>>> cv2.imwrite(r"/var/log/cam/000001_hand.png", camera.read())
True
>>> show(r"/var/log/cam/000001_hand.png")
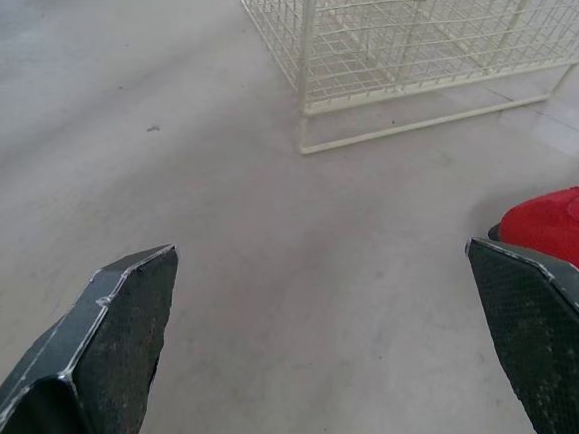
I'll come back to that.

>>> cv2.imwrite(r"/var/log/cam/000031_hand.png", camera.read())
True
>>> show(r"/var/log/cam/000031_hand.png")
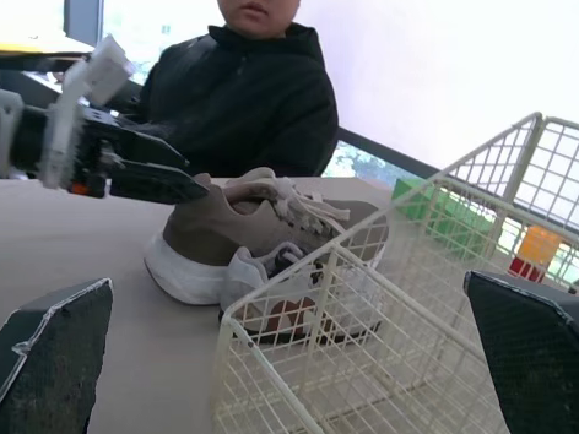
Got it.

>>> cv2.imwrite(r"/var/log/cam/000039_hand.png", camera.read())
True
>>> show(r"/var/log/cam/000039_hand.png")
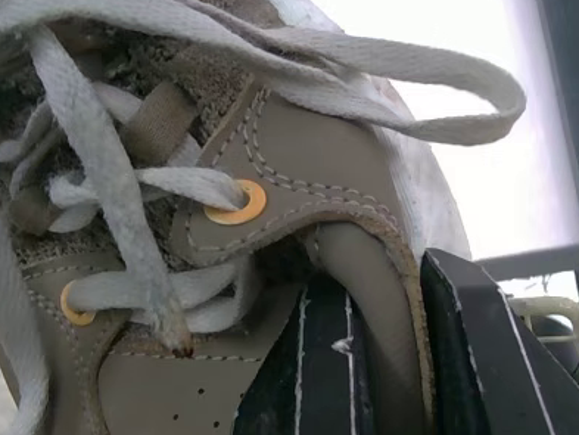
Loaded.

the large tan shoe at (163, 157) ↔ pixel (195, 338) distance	3.1 centimeters.
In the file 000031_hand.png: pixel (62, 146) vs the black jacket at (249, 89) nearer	Pixel (62, 146).
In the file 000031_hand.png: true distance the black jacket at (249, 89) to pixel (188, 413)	67.6 centimeters.
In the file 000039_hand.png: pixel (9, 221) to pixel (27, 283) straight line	1.2 centimeters.
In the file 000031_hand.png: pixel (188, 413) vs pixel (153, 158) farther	Pixel (153, 158).
